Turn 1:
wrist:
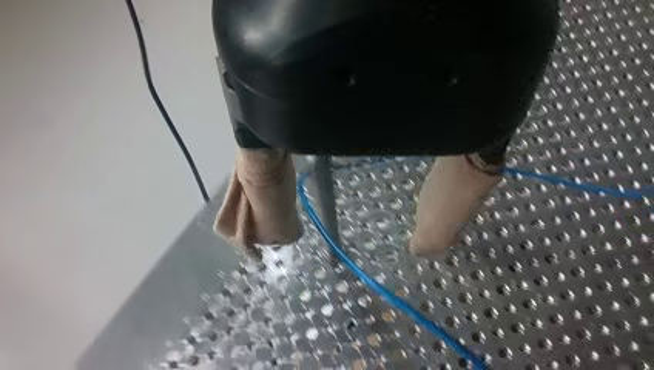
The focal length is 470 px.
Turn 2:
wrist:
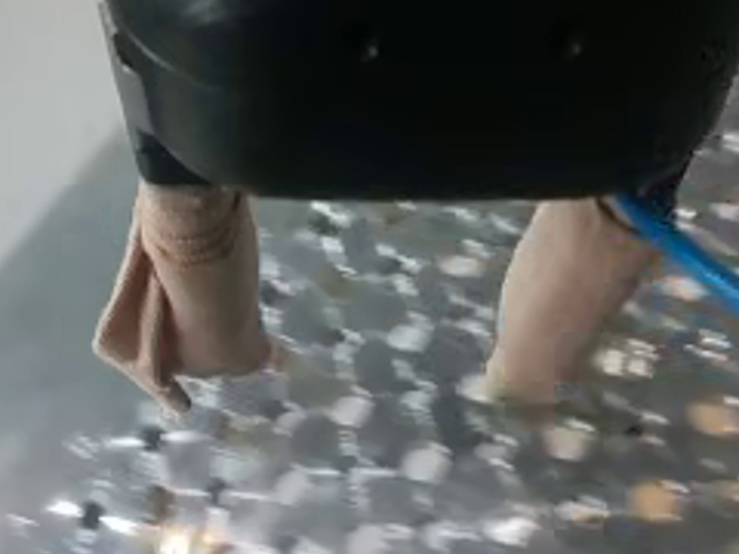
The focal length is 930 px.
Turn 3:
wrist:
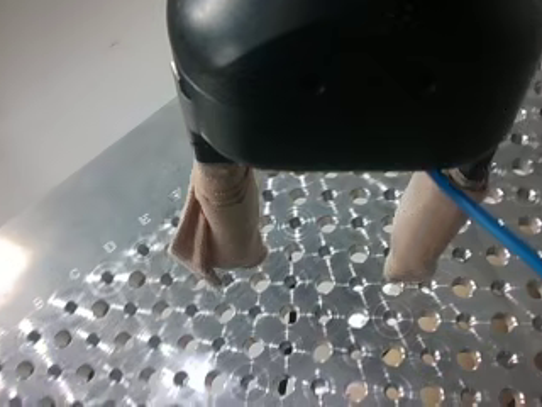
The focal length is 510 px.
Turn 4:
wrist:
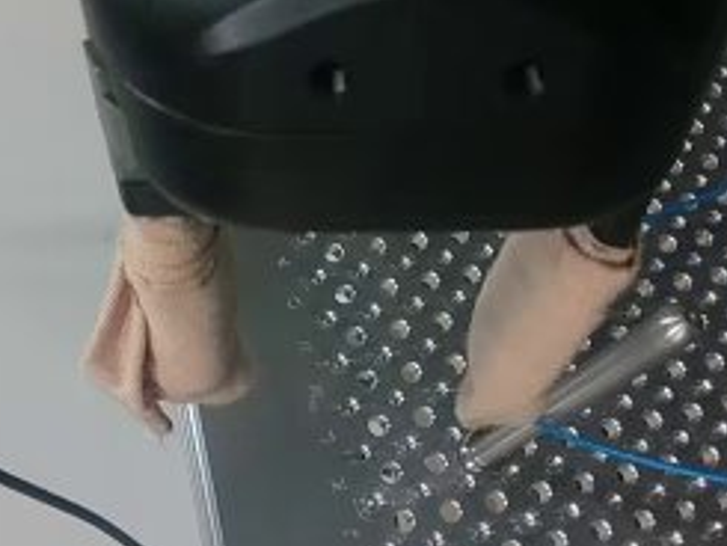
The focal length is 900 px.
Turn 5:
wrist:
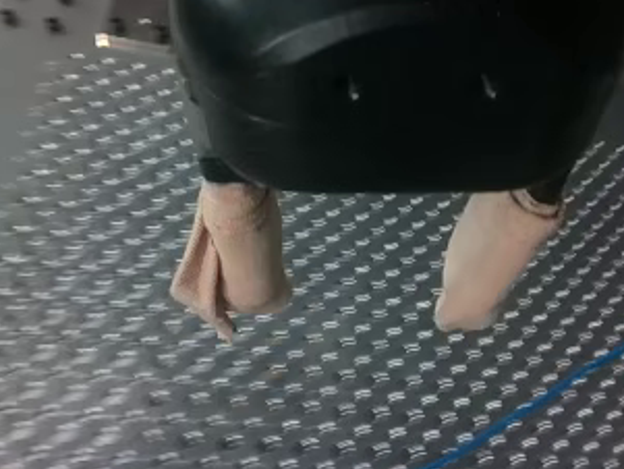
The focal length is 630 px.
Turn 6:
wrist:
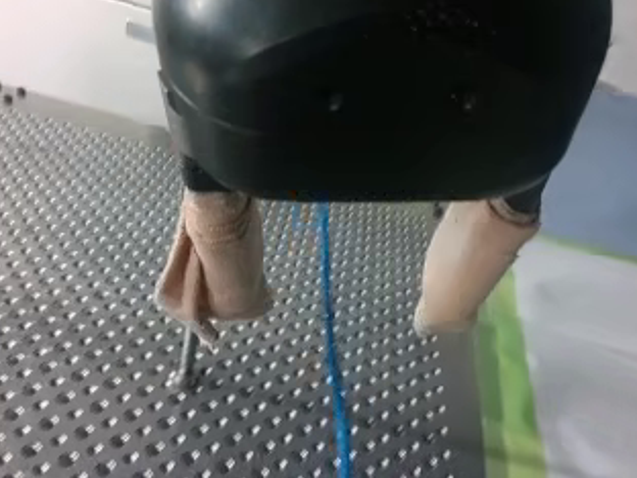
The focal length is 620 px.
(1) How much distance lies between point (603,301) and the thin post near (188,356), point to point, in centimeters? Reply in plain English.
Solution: That's roughly 43.9 cm.
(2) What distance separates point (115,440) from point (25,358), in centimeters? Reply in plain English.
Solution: approx 8.5 cm
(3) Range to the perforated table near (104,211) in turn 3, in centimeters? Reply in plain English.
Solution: Depth: 25.4 cm.
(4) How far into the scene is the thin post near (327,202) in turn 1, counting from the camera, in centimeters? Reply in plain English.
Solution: I'd estimate 27.1 cm.
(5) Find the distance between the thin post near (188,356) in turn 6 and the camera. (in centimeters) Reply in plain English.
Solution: Roughly 38.2 cm from the viewpoint.
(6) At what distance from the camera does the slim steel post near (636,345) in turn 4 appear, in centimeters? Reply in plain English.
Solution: I'd say 25.0 cm.
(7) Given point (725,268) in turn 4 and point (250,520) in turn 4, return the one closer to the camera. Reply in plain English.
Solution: Point (250,520) in turn 4 is nearer.
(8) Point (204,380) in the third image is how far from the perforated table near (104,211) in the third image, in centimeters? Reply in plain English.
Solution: Estimated: 9.8 cm.
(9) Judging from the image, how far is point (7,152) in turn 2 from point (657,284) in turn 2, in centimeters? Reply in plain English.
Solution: It comes to 102.3 cm.
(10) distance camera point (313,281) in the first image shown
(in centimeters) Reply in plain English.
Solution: Point (313,281) in the first image shown sits about 35.0 cm away.
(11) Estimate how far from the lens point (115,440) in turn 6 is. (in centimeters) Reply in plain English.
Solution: Somewhere near 34.4 cm.
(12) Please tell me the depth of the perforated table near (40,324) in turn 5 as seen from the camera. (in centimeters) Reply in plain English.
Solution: Estimated at 33.6 cm.
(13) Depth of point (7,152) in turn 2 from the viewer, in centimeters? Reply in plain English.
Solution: The depth is 108.3 cm.
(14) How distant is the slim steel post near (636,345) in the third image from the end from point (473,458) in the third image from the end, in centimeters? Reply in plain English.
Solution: I get 13.6 cm.
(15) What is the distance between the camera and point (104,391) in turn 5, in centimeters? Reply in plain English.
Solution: About 32.4 cm.
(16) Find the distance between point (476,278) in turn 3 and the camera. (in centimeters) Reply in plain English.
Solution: Roughly 20.5 cm.
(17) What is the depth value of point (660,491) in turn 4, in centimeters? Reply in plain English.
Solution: I'd say 38.7 cm.
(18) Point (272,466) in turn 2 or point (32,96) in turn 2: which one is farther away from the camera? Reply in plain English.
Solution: Point (32,96) in turn 2, by depth.
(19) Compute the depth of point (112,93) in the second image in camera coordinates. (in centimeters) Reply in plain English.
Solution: Estimated at 108.7 cm.
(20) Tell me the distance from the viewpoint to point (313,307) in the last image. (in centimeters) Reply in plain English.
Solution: It's 49.3 cm away.
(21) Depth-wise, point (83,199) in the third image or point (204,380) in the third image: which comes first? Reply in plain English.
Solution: That's point (204,380) in the third image.
